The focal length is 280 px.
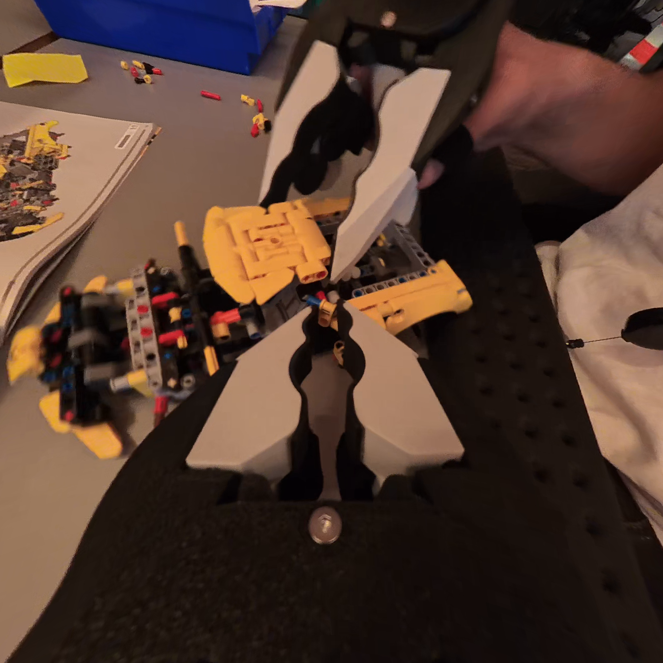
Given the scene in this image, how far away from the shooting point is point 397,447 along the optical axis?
67mm

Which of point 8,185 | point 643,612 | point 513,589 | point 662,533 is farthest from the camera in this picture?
point 8,185

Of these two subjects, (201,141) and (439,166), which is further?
(201,141)

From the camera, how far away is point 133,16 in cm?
34.6

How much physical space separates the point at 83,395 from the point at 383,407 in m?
0.155

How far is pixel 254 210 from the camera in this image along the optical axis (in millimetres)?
159

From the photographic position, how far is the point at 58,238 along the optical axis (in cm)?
20.5

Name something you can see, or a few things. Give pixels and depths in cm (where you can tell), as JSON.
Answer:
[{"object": "blue bin", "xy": [161, 28], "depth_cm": 35.4}, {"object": "yellow sheet", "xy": [43, 68], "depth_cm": 32.8}, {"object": "blue pin", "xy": [313, 301]}]

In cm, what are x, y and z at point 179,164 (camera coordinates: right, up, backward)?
(-15.1, 16.7, -27.7)

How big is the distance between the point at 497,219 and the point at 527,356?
0.467 ft

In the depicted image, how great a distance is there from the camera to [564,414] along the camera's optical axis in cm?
16.9

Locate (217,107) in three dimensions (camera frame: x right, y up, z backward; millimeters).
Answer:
(-138, 272, -337)

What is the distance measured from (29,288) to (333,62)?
0.235m

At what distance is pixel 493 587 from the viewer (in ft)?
0.140

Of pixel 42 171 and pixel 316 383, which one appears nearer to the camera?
pixel 316 383

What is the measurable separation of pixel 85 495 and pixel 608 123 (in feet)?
1.315

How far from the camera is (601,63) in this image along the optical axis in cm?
17.6

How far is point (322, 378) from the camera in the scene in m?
0.185
